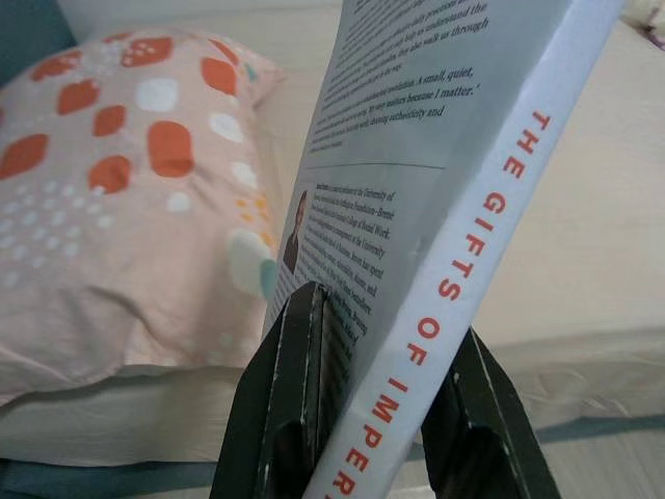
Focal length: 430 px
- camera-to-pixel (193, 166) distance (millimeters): 454
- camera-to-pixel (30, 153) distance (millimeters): 454
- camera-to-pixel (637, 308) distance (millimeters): 478
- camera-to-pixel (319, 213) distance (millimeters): 147
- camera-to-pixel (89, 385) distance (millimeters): 402
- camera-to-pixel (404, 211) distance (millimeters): 83
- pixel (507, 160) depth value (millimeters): 66
